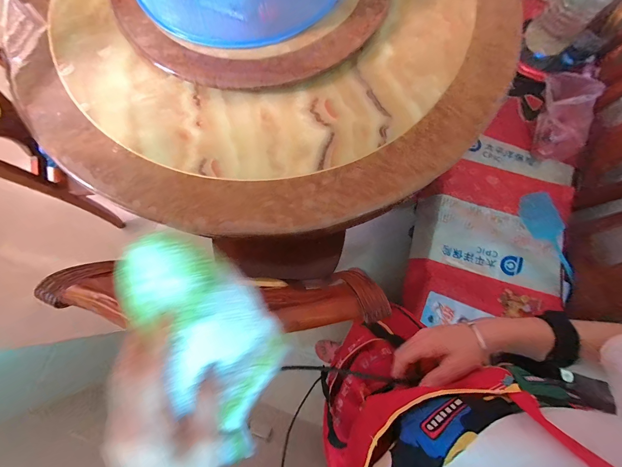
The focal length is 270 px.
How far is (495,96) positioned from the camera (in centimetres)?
70.3

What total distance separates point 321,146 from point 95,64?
661 millimetres

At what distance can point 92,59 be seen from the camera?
73.8 cm

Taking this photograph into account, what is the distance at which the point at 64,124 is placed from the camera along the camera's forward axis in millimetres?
678

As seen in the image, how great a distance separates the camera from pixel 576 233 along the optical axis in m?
1.091

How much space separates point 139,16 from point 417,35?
0.739m

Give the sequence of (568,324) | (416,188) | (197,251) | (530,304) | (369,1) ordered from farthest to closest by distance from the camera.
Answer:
(530,304) → (369,1) → (416,188) → (568,324) → (197,251)

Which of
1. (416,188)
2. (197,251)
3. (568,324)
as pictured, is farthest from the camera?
(416,188)

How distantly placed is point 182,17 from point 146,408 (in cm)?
80.1

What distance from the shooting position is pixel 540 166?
1.012 m

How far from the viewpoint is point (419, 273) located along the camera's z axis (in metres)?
0.928

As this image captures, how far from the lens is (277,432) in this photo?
40.28 inches

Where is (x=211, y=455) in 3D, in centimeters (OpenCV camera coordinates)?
(-7.3, 16.3, 20.0)

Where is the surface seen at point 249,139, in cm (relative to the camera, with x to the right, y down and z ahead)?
(-15.1, -23.2, 67.3)

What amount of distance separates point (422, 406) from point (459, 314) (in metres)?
0.750

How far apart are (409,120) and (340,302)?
1.772 ft

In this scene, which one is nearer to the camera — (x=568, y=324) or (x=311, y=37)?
(x=568, y=324)

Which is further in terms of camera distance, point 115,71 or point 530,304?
point 530,304

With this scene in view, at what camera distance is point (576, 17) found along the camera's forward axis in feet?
3.077

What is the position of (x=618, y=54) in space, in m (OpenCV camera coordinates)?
(1.155, -0.670, 1.021)

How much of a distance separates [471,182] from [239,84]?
0.830m

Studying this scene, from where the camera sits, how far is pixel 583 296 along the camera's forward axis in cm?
88.6

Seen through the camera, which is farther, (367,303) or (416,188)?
(416,188)
